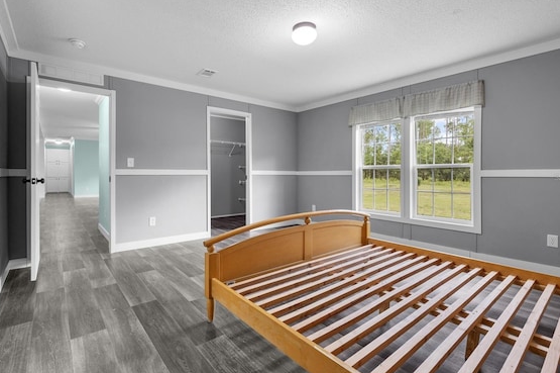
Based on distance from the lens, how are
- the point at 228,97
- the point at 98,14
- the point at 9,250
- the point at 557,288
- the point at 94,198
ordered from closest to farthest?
1. the point at 557,288
2. the point at 98,14
3. the point at 9,250
4. the point at 228,97
5. the point at 94,198

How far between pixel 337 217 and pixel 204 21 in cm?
349

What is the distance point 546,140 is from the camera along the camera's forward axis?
116 inches

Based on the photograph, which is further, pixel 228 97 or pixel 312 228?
pixel 228 97

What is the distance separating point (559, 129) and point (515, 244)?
123 cm

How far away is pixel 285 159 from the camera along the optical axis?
18.1 ft

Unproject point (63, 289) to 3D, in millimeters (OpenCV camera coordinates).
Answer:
(-1866, 882, 2367)

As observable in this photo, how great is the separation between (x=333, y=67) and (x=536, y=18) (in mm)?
1841

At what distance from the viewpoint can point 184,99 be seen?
160 inches

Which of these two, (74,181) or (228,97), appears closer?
(228,97)

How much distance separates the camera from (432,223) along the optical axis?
12.4ft

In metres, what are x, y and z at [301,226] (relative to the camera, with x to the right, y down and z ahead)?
(0.17, 0.32, 2.30)

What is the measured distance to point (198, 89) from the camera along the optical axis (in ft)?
13.7

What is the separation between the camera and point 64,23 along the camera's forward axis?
2365 mm

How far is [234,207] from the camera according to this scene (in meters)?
6.62

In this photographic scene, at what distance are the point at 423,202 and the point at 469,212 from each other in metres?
0.54

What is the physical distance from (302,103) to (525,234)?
3.75 m

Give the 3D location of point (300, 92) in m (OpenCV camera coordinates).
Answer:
(0.33, -1.55, 4.60)

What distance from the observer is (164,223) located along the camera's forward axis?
3.92 meters

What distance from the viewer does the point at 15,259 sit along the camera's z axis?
2.84m

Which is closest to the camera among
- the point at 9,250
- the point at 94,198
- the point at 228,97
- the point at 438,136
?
the point at 9,250

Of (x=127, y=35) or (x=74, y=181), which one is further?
(x=74, y=181)

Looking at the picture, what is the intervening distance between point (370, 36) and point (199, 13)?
1.62m
